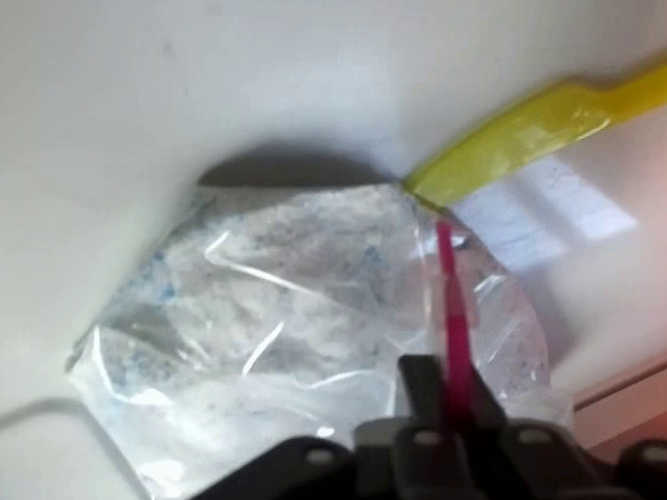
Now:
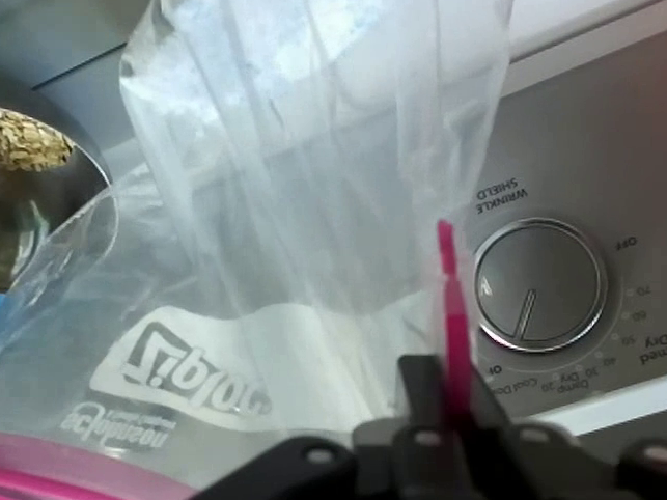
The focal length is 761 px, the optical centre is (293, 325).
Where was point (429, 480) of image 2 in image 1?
on the gripper
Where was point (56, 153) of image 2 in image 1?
out of view
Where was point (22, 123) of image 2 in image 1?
out of view
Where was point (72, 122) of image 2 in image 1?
out of view
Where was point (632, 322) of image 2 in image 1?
out of view
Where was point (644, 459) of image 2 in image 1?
on the gripper
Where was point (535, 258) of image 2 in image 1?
out of view
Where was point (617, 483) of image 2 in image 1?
on the gripper
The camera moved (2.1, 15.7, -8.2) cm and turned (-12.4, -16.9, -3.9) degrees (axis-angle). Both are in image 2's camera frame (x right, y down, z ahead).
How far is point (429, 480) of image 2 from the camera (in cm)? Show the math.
Same point in image 1: it moves with the camera, so can't triangulate
Estimated depth ≈ 11.2 cm
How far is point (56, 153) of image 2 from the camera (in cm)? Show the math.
Same point in image 1: out of view, so can't triangulate
Estimated depth ≈ 39.9 cm
